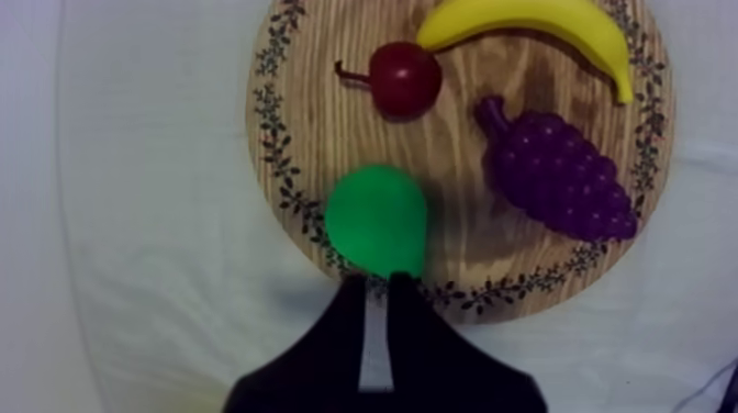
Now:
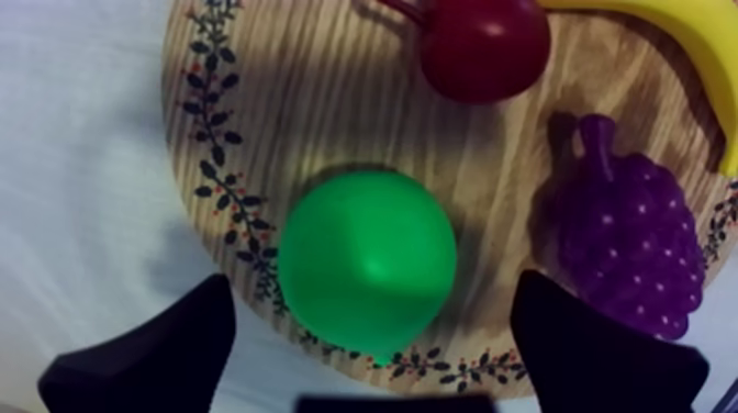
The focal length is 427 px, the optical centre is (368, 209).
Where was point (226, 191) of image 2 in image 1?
[297, 202]
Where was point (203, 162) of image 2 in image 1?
[281, 187]
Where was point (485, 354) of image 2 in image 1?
[488, 280]
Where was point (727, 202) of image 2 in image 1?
[645, 124]
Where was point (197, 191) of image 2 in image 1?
[281, 205]
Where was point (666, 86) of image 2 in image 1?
[553, 61]
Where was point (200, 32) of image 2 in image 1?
[263, 118]
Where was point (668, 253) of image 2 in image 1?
[561, 163]
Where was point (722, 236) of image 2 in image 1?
[653, 151]
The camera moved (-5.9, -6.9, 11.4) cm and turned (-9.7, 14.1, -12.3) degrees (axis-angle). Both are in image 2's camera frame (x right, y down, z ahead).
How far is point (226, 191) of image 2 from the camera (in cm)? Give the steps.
Match in image 1: (297, 202)
Lens distortion: small
Without the rotation = (297, 202) rotated by (9.7, -14.1, 12.3) degrees = (192, 97)
Shift in y = 97 - 191 = -94 px
Pixels from centre = 97 - 209 = -112 px
Depth = (focal length × move down - pixels from centre × move ahead) / shift = (427 × (-6.9) - (-112) × 11.4) / (-94) = (-2946.3 - (-1276.8)) / (-94) = -1669.5 / (-94) = 17.8 cm
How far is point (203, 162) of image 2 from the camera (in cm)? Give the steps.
Match in image 1: (281, 187)
Lens distortion: too large to triangulate
Depth ≈ 17.1 cm
